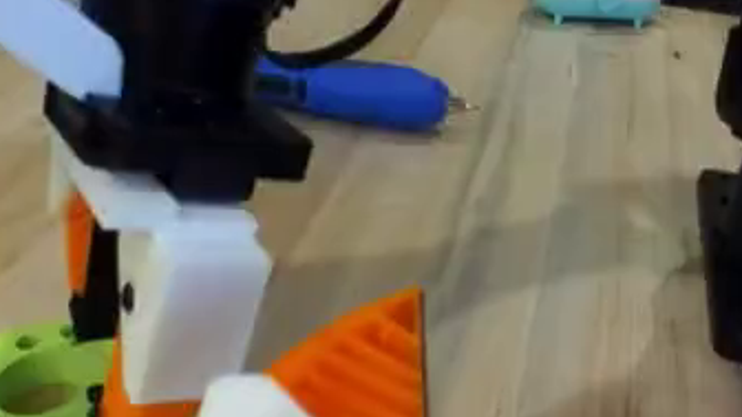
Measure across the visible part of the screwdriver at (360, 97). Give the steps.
Physical size ≈ 4.2 cm
Edges: (358, 123), (364, 63)
Size in the image = √((364 − 358)² + (123 − 63)²) = 60 px
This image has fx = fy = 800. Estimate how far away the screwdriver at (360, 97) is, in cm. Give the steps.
Distance from the camera = focal length × physical size ÷ size in the image = 800 × 4.2 ÷ 60 = 56.0 cm
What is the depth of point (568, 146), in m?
0.61
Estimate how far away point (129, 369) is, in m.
0.25
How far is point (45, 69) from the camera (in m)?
0.22
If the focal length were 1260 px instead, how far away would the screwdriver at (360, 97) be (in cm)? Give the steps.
Distance from the camera = focal length × physical size ÷ size in the image = 1260 × 4.2 ÷ 60 = 88.2 cm
